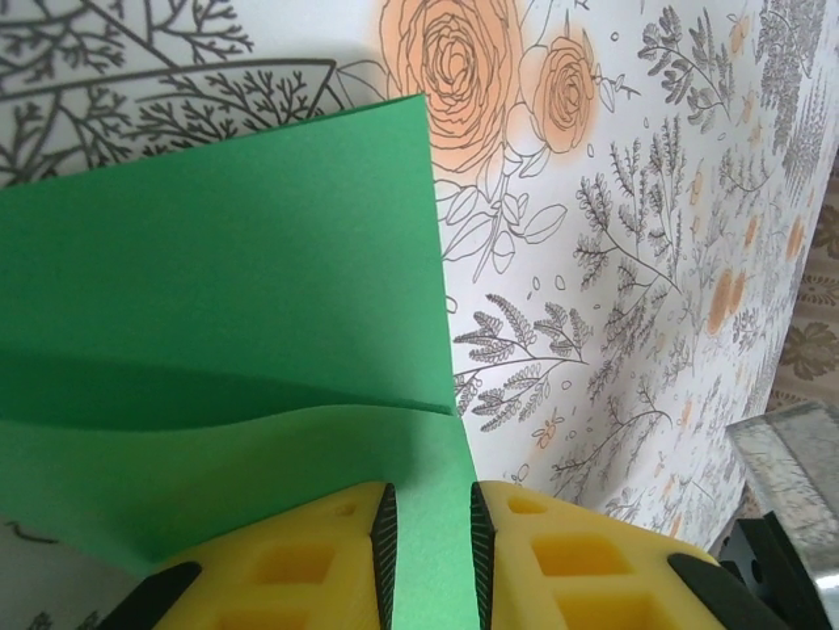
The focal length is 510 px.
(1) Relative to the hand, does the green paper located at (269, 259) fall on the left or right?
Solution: Left.
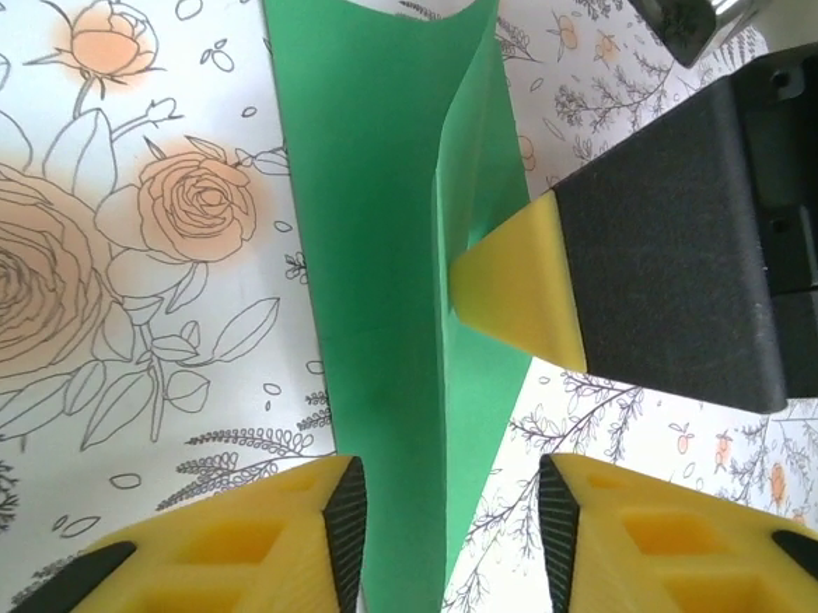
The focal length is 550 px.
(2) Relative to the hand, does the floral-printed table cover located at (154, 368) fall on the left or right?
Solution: Left.
